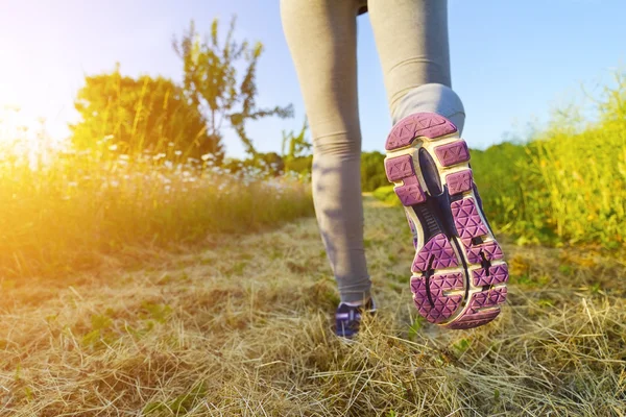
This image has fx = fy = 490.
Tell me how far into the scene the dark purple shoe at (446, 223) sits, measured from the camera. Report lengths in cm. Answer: 58.2 centimetres.
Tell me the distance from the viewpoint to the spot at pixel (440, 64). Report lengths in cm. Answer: 66.4 centimetres.
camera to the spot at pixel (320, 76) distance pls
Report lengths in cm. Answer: 82.3 centimetres.
